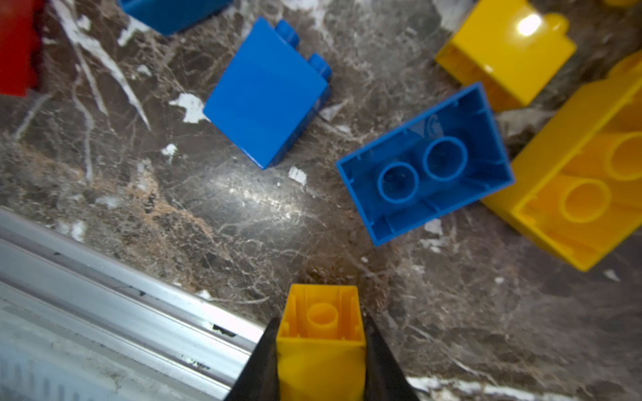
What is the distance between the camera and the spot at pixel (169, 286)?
Around 126 mm
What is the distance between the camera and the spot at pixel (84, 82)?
Around 105 mm
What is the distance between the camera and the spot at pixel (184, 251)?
Around 120 mm
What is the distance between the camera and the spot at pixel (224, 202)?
Around 110 mm
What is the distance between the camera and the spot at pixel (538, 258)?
Around 98 mm
